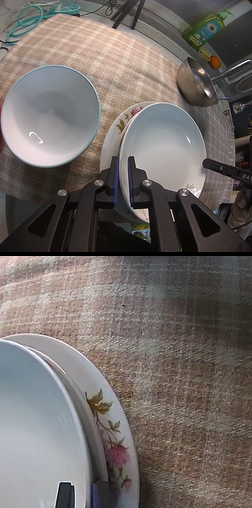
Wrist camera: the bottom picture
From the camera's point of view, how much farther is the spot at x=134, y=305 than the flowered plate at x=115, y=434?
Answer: approximately 4.2 cm
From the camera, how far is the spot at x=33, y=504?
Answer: approximately 15.3 cm
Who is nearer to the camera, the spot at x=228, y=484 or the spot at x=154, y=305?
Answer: the spot at x=228, y=484
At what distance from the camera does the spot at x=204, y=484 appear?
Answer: approximately 15.0 cm
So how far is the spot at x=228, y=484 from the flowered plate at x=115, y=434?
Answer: approximately 7.0 cm
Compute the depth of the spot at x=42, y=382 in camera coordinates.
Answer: approximately 15.8 cm
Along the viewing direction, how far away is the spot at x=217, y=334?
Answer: approximately 16.5 cm
